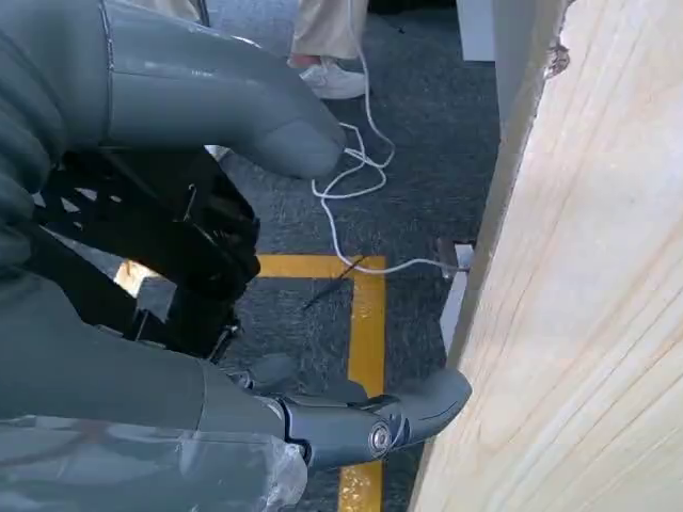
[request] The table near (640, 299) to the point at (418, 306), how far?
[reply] 86.8 cm
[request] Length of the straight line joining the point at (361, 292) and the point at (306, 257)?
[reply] 16.1 cm
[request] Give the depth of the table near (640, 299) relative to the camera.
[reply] 14.4 cm
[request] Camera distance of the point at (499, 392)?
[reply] 19.2 cm
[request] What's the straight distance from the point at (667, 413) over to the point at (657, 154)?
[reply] 15.0 cm
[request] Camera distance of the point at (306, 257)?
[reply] 108.5 cm
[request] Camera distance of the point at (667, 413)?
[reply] 20.0 cm
